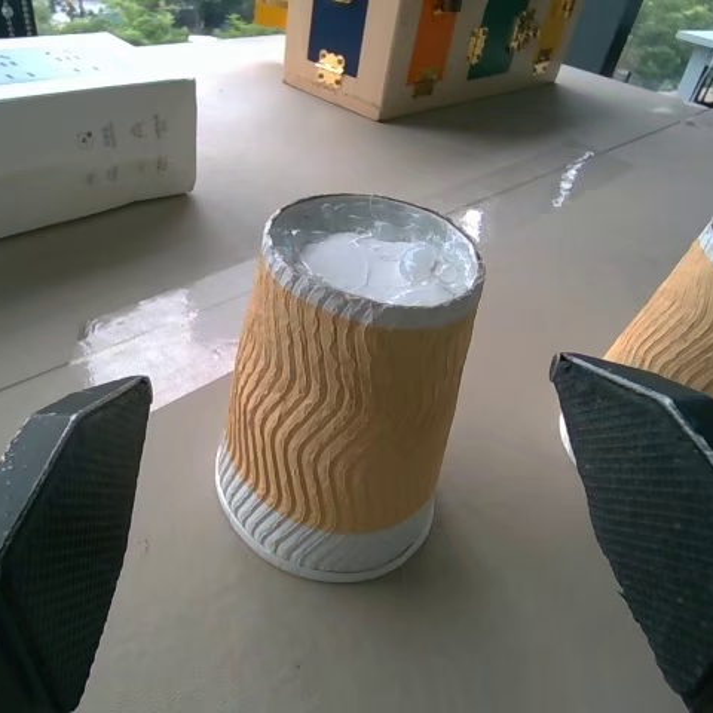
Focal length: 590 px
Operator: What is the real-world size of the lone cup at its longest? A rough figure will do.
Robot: 0.10 metres
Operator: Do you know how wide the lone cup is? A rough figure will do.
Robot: 0.06 metres
